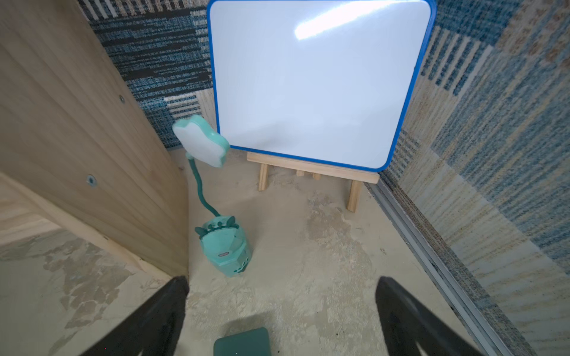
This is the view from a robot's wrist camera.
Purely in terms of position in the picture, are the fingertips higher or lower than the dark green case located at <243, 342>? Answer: higher
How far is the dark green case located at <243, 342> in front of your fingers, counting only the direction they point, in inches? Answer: ~3.0 in
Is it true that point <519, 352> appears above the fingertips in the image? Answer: no
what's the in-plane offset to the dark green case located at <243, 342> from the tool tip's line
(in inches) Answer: left by 1.9 in, then down by 7.9 in
